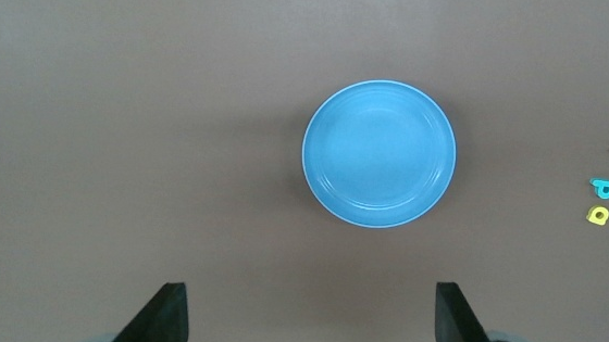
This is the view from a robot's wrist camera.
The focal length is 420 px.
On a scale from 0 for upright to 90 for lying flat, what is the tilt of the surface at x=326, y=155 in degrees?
74
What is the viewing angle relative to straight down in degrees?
18
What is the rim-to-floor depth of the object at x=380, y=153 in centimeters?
1.7
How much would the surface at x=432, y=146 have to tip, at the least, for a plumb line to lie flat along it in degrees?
71
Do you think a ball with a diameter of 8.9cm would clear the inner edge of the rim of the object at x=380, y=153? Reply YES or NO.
YES
